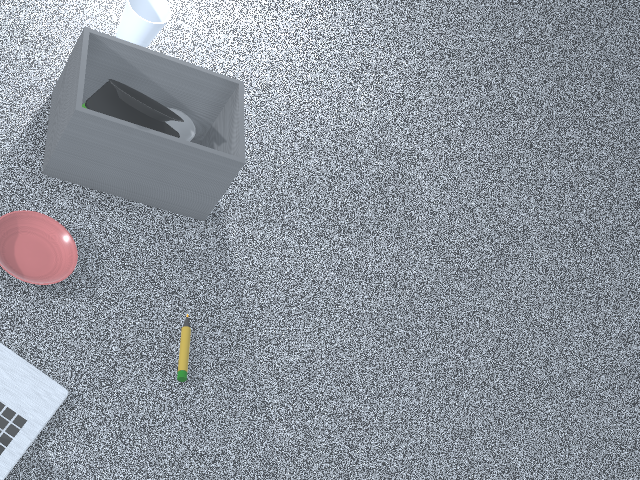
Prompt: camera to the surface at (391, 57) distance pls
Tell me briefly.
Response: 9.0 ft, roughly.

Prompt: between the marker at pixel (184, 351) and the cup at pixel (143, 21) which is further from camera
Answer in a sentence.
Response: The cup is more distant.

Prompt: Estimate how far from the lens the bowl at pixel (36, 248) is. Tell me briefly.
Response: Roughly 6.3 ft from the viewpoint.

